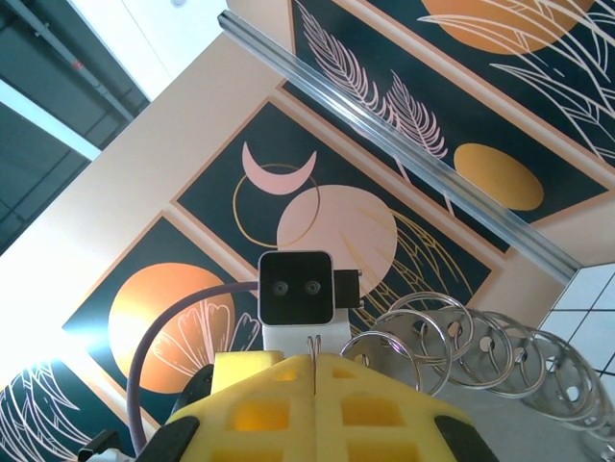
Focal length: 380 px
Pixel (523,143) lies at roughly 586 millimetres from the camera.
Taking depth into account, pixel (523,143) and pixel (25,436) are 1047 millimetres apart.
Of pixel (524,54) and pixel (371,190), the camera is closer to pixel (524,54).
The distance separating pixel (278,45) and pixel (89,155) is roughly 1987 millimetres.
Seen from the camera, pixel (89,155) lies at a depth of 2361 millimetres.
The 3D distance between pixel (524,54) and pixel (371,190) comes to 398 millimetres.
